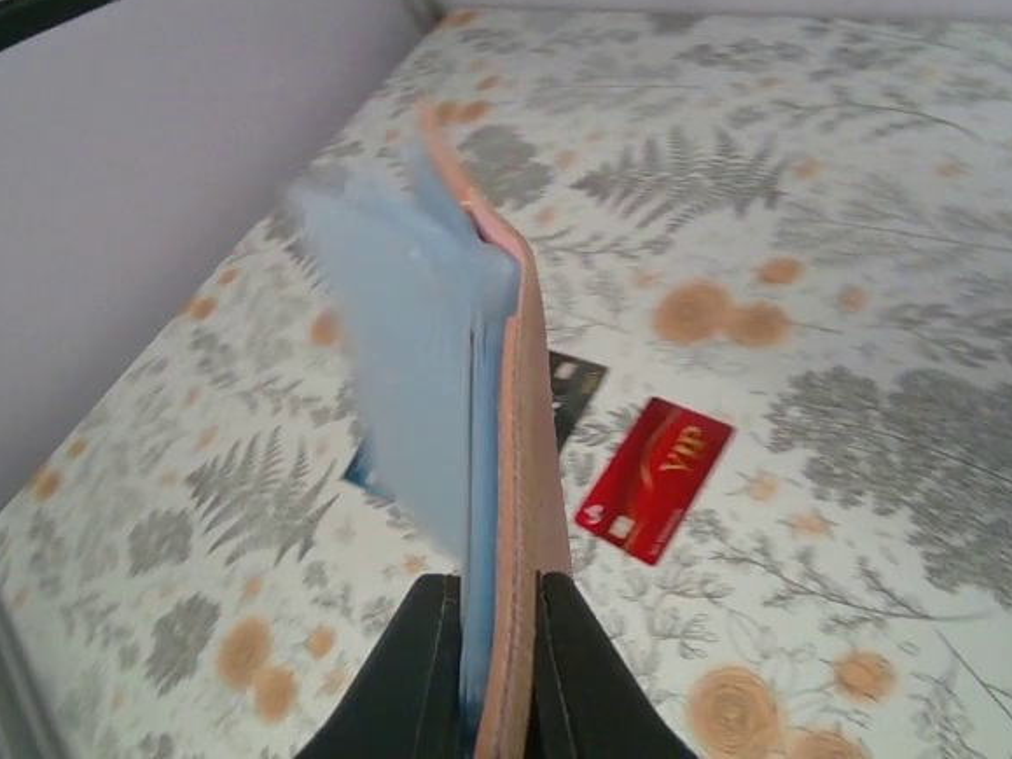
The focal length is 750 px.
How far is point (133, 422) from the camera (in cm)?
65.3
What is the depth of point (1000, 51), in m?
0.451
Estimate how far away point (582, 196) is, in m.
0.551
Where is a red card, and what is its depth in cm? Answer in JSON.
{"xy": [645, 488], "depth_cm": 39.7}
